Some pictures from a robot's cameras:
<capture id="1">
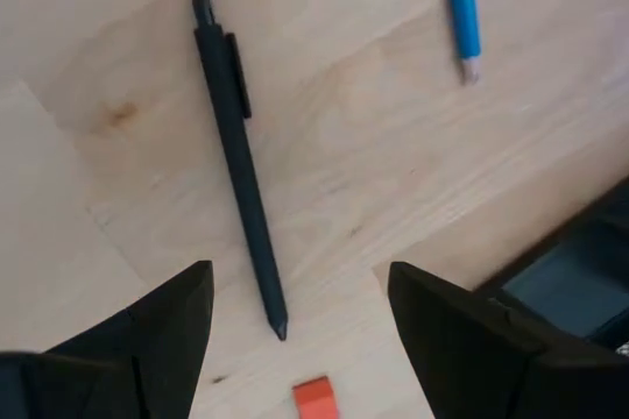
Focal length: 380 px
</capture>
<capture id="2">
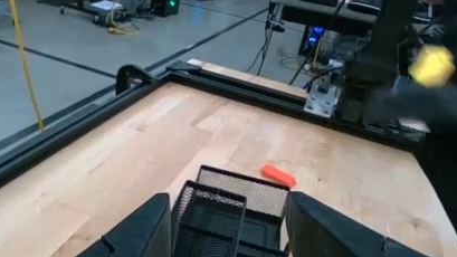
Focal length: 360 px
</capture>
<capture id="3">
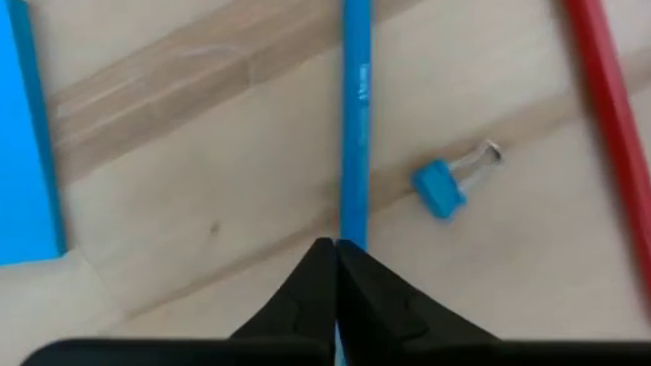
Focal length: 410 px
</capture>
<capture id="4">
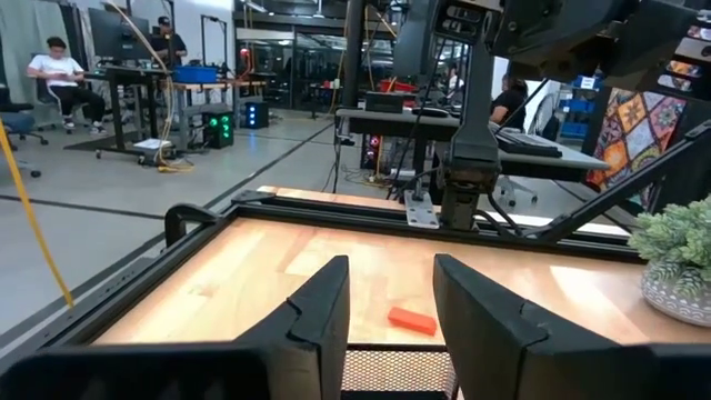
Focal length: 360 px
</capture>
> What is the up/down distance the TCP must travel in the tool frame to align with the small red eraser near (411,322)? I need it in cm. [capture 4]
18.4 cm down.
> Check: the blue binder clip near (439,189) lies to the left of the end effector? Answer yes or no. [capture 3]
No.
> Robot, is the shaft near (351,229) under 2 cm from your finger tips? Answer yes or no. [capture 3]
Yes.
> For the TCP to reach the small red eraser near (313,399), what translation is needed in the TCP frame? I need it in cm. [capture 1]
1.7 cm to the right, 11.0 cm down and 5.8 cm forward.
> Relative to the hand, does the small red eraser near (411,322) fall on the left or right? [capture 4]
Right.
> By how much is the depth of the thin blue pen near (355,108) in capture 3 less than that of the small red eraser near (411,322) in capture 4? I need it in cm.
25.7 cm.
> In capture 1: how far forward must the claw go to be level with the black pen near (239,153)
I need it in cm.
About 4.8 cm.
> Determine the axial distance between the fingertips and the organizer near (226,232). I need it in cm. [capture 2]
About 16.9 cm.
